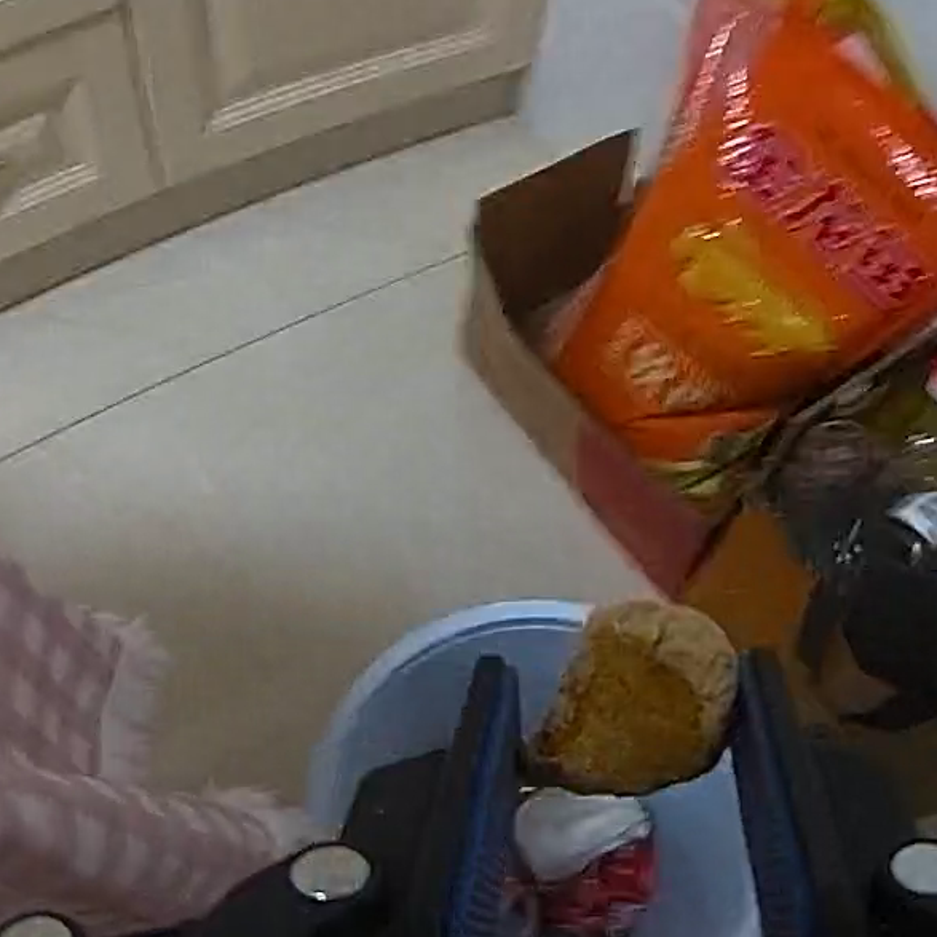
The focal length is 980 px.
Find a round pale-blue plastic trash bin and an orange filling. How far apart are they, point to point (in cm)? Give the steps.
Round pale-blue plastic trash bin: at (371, 728), depth ≈ 50.2 cm
Orange filling: at (634, 696), depth ≈ 11.7 cm
Offset in the image plane ≈ 18.3 cm
Depth offset = 50.2 - 11.7 = 38.5 cm
Straight-line distance = √(offset in the image plane² + depth offset²) = √(18.3² + 38.5²) = 42.6 cm
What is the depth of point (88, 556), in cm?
75.0
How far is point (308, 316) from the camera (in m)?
0.909
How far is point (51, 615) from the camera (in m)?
0.302
